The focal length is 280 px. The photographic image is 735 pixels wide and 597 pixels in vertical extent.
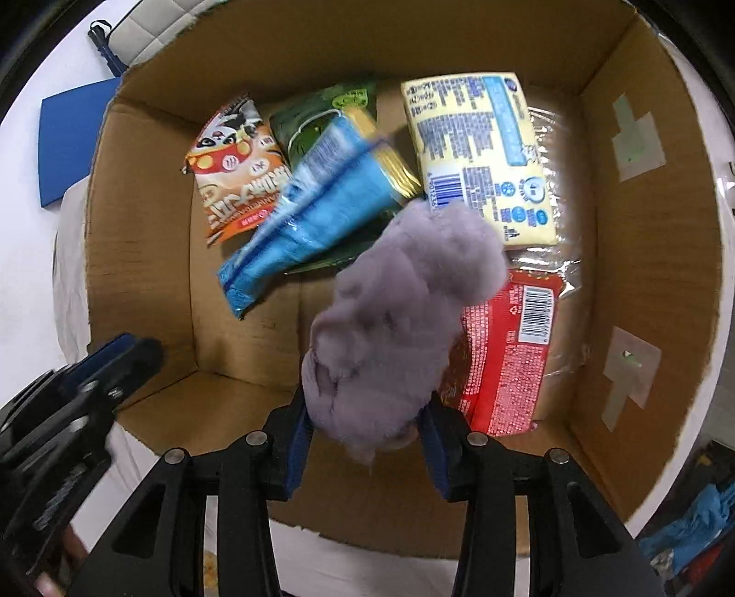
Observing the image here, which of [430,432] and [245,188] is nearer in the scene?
[430,432]

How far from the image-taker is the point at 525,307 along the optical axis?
0.429 ft

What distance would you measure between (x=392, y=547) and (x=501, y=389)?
0.324 ft

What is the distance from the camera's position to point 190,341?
21.2cm

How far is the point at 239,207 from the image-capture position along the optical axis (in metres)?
0.15

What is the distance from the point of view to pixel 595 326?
0.13 m

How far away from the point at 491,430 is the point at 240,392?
176mm

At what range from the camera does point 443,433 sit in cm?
7.8

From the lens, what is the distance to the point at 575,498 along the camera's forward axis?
0.153 feet

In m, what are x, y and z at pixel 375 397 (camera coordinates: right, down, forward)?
(0.002, 0.028, 0.090)

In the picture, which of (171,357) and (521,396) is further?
(171,357)

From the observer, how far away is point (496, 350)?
0.448 ft

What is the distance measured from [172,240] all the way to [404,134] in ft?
0.62

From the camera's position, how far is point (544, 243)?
0.10 meters

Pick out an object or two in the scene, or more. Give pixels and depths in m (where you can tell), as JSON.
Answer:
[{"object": "lilac fluffy cloth", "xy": [399, 321]}, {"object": "red packet", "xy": [505, 358], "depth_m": 0.136}, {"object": "yellow pack", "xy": [483, 152], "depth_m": 0.096}, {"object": "orange packet", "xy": [239, 179], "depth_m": 0.141}, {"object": "green packet", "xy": [321, 115], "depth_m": 0.128}]

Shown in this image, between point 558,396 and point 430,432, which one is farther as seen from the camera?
point 558,396

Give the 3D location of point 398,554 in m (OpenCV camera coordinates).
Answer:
(0.012, 0.098, 0.083)

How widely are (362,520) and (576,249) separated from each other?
0.18 m
